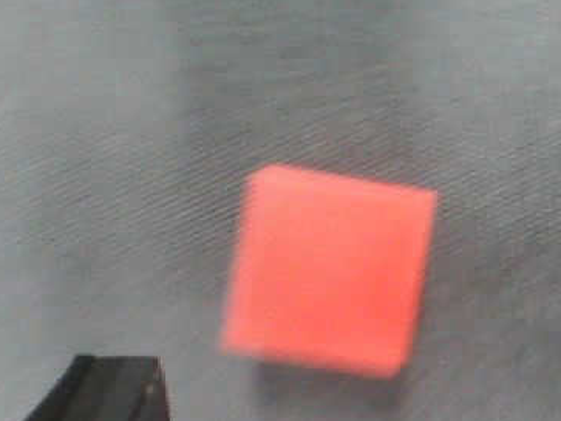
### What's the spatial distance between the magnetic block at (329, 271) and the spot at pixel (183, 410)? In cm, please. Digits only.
5.9

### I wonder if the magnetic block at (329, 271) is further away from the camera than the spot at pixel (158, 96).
No

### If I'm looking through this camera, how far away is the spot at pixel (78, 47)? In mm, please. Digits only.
181

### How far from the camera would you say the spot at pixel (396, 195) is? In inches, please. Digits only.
5.6

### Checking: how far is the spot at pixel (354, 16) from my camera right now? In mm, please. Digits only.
175

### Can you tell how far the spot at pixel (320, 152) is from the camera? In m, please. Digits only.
0.175

